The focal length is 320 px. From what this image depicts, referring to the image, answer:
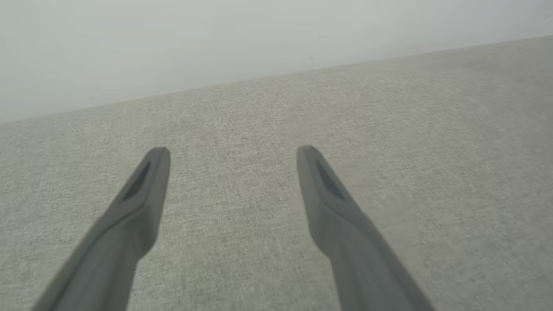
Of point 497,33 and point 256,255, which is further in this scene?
point 497,33

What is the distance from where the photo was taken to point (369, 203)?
0.642 feet

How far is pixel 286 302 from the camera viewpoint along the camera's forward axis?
151mm

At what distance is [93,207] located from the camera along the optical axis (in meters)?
0.196

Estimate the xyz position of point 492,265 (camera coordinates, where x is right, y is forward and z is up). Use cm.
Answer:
(10.4, 16.6, -5.3)

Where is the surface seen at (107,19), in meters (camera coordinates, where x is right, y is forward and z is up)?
(-0.235, 0.414, 0.189)

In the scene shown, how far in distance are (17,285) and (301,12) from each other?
476 mm

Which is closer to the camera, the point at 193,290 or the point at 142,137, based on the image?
the point at 193,290

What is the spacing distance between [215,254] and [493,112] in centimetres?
24.7

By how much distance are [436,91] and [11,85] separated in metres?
0.548

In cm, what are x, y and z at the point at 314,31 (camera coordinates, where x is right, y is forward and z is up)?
(6.2, 51.5, 20.0)

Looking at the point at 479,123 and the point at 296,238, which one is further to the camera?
the point at 479,123

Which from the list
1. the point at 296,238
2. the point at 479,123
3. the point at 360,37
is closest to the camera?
the point at 296,238

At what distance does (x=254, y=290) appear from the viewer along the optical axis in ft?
0.509

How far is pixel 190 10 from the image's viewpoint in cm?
43.9

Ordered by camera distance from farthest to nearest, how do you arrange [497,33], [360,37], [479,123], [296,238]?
[497,33], [360,37], [479,123], [296,238]

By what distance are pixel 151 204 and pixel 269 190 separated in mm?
127

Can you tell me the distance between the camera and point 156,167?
89mm

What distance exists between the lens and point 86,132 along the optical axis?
0.274m

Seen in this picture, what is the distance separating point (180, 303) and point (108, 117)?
218 mm

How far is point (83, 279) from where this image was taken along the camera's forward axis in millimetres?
61

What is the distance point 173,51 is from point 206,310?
410 millimetres

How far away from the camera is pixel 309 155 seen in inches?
3.98
